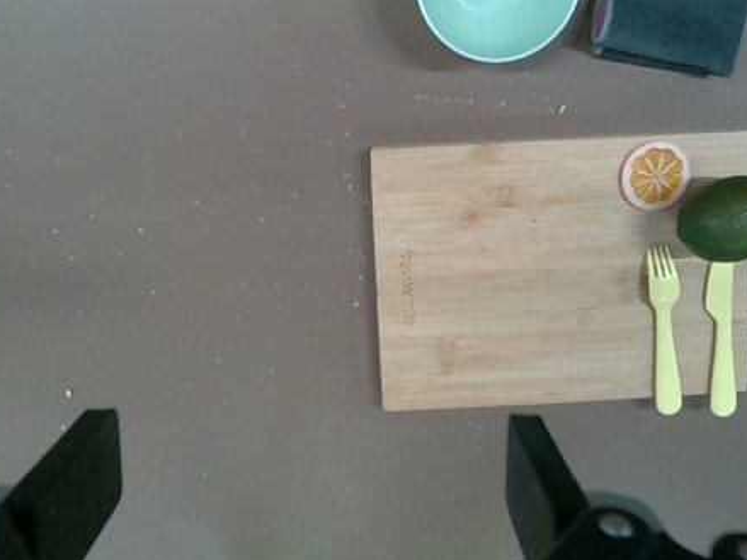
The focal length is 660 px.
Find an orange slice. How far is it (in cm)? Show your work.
Pixel: (655, 171)
Edge pixels: (655, 140), (655, 210)
Apparent size = 210 - 140 = 70 px
True size ≈ 5.8 cm
Distance from the camera = focal length · true size / apparent size = 660 · 5.8 / 70 = 54.7 cm
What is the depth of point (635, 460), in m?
0.610
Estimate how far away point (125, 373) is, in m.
0.592
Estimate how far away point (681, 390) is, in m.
0.580
